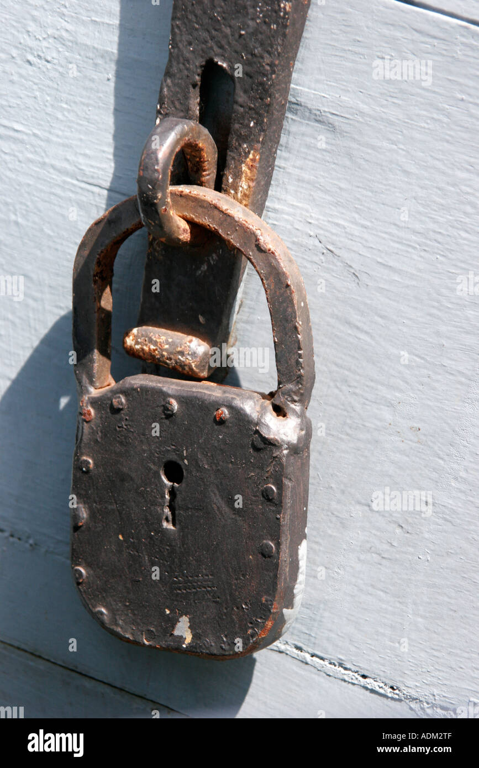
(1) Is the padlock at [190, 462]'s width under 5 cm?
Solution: No
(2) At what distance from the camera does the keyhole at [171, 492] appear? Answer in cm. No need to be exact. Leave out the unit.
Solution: 30
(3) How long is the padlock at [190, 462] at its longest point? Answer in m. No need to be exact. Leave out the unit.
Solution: 0.15
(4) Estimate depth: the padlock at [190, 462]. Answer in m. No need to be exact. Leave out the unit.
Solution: 0.30
